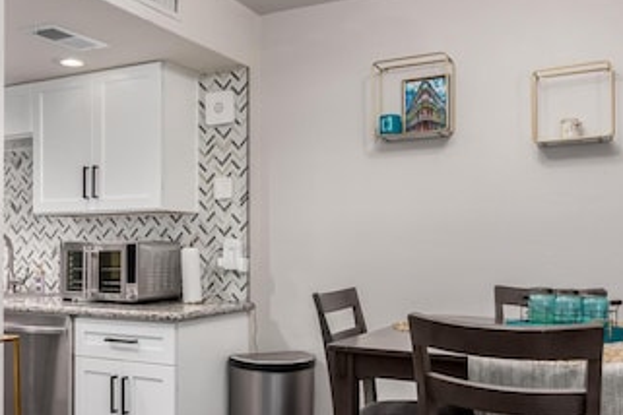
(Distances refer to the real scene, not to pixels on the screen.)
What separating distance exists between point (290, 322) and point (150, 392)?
902mm

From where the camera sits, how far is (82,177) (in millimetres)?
3866

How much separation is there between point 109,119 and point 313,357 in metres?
1.71

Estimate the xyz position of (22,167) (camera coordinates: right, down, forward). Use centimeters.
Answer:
(-192, -26, 445)

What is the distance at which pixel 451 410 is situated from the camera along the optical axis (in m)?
2.35

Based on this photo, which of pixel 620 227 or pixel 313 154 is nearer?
pixel 620 227

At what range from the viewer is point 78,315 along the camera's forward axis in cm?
323

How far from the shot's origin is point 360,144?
355 cm

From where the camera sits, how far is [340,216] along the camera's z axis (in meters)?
3.58

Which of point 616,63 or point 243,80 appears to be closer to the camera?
point 616,63

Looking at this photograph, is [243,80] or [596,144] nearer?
[596,144]

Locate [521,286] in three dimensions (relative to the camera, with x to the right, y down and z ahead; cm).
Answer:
(95, 36, 317)

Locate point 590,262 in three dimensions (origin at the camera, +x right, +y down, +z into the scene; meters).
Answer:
(1.21, 0.25, 3.07)

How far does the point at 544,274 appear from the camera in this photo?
124 inches

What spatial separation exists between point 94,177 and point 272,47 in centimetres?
123

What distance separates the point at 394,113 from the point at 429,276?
0.82 metres

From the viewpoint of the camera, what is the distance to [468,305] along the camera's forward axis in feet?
10.7

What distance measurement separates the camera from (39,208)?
4025 millimetres

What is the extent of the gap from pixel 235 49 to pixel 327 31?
0.49m

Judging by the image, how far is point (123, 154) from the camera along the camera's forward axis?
145 inches

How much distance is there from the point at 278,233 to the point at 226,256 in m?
0.32
